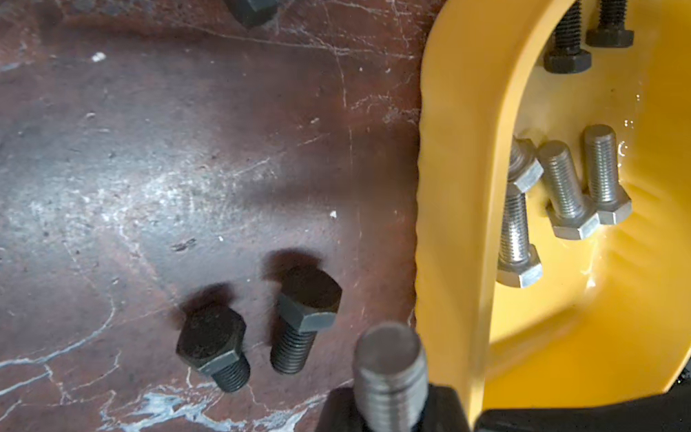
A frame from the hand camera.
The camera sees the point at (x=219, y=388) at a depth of 201mm.
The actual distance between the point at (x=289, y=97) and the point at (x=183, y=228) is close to 57mm.
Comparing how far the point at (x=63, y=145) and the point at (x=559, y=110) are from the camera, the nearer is the point at (x=63, y=145).
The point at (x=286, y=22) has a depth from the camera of 151mm.
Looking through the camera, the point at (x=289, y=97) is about 164mm away.
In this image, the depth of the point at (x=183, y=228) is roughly 173mm.
